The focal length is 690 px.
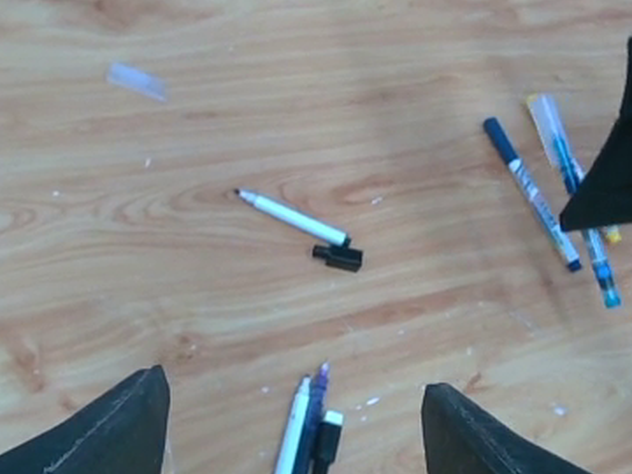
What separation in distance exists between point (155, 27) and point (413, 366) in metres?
0.32

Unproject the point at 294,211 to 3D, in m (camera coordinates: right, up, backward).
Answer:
(-0.015, 0.017, -0.475)

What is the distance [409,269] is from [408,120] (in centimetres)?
13.3

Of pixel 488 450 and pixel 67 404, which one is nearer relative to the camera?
pixel 488 450

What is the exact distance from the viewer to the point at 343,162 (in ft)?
1.70

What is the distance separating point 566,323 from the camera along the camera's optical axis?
1.658 ft

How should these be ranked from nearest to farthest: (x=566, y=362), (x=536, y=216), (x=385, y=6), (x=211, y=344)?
(x=211, y=344), (x=566, y=362), (x=536, y=216), (x=385, y=6)

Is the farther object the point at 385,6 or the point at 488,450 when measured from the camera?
the point at 385,6

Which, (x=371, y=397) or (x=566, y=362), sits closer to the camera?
(x=371, y=397)

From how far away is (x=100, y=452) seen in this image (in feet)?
0.32

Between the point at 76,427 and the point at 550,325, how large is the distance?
0.45m

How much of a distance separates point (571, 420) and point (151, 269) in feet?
0.99

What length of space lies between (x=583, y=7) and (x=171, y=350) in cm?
53.0

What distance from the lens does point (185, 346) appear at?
0.41 metres

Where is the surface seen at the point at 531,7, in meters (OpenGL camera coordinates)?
(0.200, 0.212, -0.667)

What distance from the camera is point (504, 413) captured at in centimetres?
45.6

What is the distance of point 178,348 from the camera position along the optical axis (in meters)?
0.41

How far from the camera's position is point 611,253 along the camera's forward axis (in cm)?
55.1

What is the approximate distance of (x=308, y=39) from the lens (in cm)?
56.7

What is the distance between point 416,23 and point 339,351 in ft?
1.04

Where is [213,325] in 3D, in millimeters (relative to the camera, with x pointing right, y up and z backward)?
(-65, -56, -427)

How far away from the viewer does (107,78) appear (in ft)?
1.62

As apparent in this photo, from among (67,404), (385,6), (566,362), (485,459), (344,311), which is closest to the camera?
(485,459)
